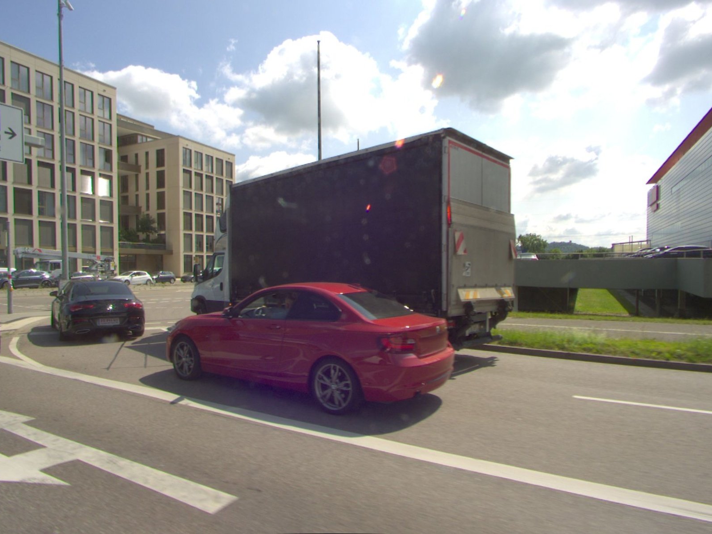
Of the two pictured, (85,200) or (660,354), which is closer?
(660,354)

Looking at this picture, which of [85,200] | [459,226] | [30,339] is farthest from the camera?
[85,200]

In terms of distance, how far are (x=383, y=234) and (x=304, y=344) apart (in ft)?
10.4

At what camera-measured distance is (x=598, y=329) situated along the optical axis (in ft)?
36.5

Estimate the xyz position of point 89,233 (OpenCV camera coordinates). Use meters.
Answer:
(-36.23, -4.41, 57.42)

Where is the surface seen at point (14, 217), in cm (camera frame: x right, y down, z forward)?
(-3992, -554, 4882)

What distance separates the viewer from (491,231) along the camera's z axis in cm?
772

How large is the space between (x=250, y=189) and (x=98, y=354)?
4.81 metres

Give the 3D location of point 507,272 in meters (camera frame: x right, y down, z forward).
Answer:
(2.77, 0.09, 8.24)

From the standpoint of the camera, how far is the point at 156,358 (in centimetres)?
775

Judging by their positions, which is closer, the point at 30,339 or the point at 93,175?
the point at 30,339

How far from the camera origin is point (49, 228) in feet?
172

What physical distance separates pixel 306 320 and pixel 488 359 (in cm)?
460

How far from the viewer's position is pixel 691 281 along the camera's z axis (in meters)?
17.4

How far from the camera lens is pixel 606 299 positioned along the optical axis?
39365mm

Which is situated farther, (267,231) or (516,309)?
(267,231)

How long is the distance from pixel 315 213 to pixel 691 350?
7.29 m

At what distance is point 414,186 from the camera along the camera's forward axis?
7.36 metres

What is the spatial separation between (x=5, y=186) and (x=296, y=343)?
59671 millimetres

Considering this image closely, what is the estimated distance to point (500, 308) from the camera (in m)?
8.17

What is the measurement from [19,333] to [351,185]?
30.2 ft

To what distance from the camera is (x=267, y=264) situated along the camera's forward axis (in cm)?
995

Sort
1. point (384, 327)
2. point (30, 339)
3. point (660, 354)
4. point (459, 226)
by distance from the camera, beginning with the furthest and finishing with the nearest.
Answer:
point (30, 339)
point (660, 354)
point (459, 226)
point (384, 327)
